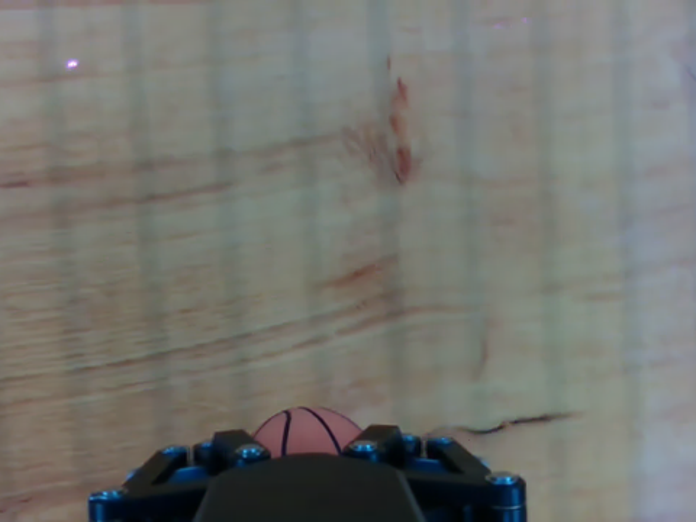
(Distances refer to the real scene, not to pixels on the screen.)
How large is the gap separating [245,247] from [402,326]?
90mm

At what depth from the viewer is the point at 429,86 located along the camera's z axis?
33.2 cm

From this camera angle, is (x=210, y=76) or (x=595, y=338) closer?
(x=210, y=76)

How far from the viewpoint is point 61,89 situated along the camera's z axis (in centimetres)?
31.3

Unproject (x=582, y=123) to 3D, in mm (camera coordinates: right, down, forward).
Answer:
(118, -69, 342)

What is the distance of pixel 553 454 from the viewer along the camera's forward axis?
348 millimetres

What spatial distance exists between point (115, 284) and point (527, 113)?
0.734ft

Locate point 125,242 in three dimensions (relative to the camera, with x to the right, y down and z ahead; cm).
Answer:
(-11.0, -0.9, 32.0)

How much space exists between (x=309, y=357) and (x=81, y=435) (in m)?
0.120

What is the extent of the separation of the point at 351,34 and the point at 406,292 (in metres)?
0.132

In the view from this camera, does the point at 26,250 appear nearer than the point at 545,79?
Yes

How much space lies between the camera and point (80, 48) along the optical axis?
0.314 m

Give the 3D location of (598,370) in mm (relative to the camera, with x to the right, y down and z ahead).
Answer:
(130, 57, 348)

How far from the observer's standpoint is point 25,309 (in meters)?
0.316

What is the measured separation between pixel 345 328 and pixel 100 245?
0.129m

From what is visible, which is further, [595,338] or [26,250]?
[595,338]

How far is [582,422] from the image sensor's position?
1.144 feet

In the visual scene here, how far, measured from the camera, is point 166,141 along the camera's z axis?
1.049ft

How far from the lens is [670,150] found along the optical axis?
34.7 centimetres

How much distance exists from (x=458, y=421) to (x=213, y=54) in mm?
223

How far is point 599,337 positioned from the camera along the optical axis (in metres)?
0.348
